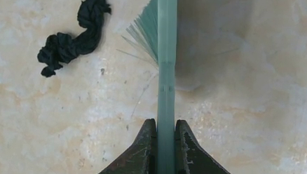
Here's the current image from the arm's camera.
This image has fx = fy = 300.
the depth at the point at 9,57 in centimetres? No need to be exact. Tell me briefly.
From the lens, the point at 9,57 is about 33 cm away.
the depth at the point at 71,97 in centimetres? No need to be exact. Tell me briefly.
From the lens, the point at 71,97 is about 30 cm away.
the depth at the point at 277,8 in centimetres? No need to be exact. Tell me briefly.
From the lens, the point at 277,8 is about 22 cm away.
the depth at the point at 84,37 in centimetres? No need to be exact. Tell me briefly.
From the lens, the point at 84,37 is about 28 cm away.
